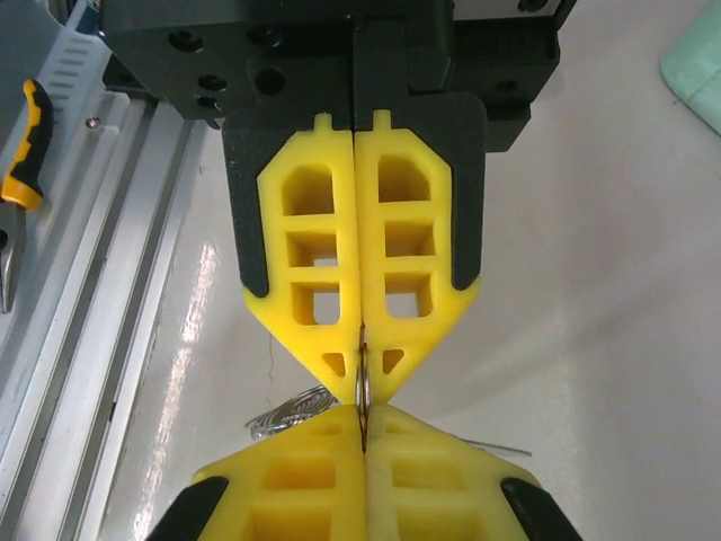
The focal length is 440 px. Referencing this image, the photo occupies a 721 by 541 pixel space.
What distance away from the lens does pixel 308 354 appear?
0.317 feet

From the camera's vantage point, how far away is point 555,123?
0.331 m

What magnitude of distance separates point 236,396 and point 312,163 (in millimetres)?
187

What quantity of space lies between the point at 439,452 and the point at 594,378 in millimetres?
230

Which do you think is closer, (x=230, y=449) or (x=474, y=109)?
(x=474, y=109)

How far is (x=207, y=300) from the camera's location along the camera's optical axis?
262 millimetres

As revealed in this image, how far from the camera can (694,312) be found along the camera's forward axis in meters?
0.280

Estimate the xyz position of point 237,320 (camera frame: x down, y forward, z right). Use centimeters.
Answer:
(2.9, 25.8, -7.1)

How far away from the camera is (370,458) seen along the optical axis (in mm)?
69

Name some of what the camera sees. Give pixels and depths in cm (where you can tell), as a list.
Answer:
- silvery coil [288, 409]: 24.1 cm
- keyring [363, 387]

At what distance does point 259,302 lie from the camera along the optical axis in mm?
95

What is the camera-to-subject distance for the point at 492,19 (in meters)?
0.101

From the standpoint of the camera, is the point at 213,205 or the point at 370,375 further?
the point at 213,205

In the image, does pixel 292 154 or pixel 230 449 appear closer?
pixel 292 154

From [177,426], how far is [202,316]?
6.2cm

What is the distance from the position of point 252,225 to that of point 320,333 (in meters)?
0.027

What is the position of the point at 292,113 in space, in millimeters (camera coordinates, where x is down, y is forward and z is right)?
(-32, 90, -13)

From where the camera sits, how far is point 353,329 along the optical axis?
9.5 centimetres
